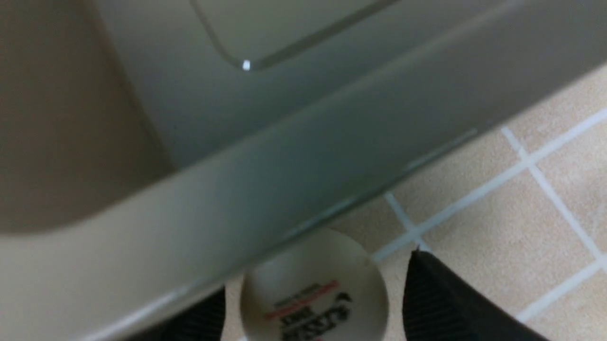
> Can you measure the spot at (215, 149) to the spot at (431, 51)?
a. 10.0 centimeters b. 16.1 centimeters
a
> What's nearer the camera in this picture, the spot at (215, 149) or the spot at (485, 106)?
a. the spot at (215, 149) b. the spot at (485, 106)
b
> The spot at (506, 263) closer than the spot at (431, 51)?
a. No b. Yes
a
> how far is the spot at (329, 183) from the spot at (485, 106) in real life
a. 24.4 centimeters b. 2.5 centimeters c. 5.3 centimeters d. 11.4 centimeters
b
> Of the spot at (591, 146) and the spot at (329, 183), which is a longer way from the camera?
a. the spot at (329, 183) b. the spot at (591, 146)
b
> Camera-to-spot at (565, 272) range?
a. 4.1 centimeters b. 7.7 centimeters c. 14.3 centimeters d. 2.2 centimeters
c
> dist the spot at (506, 263) to the spot at (591, 146)?
a. 5.5 centimeters b. 8.4 centimeters
a
